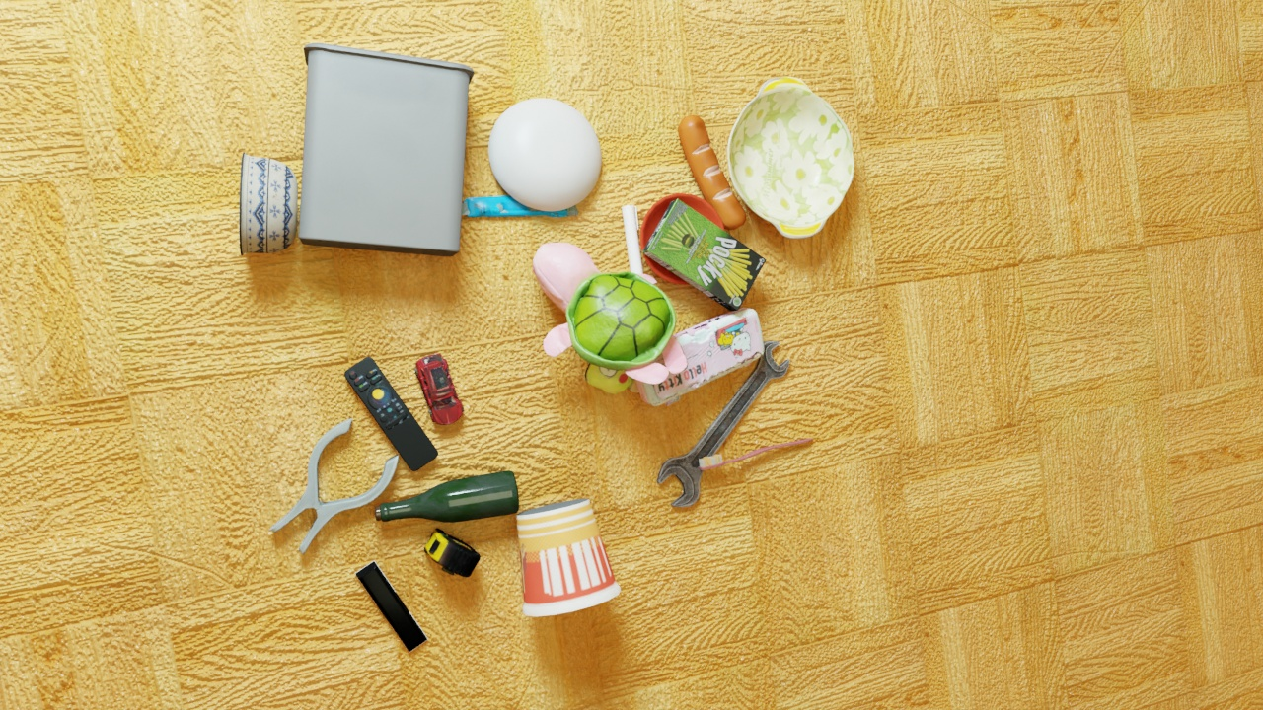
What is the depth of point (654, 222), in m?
1.204
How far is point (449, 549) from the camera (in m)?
1.108
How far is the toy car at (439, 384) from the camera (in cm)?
113.4
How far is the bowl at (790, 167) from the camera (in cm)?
125.1
